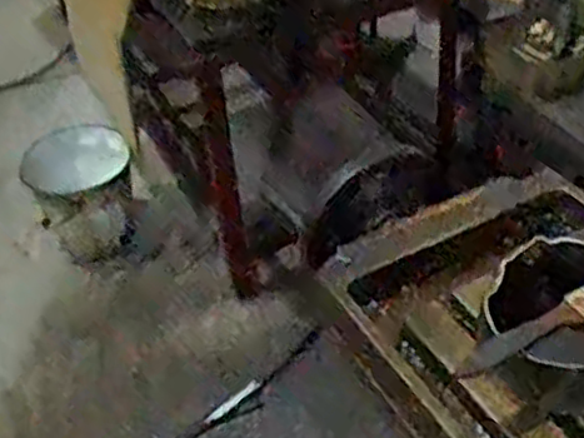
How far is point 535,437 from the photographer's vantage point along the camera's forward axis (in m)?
0.536

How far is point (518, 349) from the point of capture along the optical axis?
1.756 ft

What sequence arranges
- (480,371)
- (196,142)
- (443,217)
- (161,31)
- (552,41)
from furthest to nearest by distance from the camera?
1. (552,41)
2. (443,217)
3. (480,371)
4. (196,142)
5. (161,31)

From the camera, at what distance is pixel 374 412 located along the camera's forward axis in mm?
607

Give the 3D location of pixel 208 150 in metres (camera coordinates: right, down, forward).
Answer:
(-0.046, -0.038, 0.461)

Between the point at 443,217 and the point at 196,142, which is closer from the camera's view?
the point at 196,142

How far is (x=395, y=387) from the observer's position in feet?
1.984

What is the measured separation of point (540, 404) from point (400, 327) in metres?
0.129

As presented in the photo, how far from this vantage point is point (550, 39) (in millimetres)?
1664

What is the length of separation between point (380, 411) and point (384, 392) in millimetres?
15

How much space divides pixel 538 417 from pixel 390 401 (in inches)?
4.36

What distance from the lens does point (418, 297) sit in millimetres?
652

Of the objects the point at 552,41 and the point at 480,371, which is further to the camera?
the point at 552,41

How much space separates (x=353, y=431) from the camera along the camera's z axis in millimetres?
607

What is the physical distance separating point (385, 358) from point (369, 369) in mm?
14

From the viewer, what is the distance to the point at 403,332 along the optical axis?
63.2cm

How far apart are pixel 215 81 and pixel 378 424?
0.295m

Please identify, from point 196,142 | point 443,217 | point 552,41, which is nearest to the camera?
point 196,142

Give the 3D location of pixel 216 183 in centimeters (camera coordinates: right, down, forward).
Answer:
(-4.2, -2.0, 47.2)

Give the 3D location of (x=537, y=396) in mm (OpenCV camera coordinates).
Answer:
(159, 115, 539)

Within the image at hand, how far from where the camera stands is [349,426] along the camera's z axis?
607mm

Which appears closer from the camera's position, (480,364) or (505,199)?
(480,364)
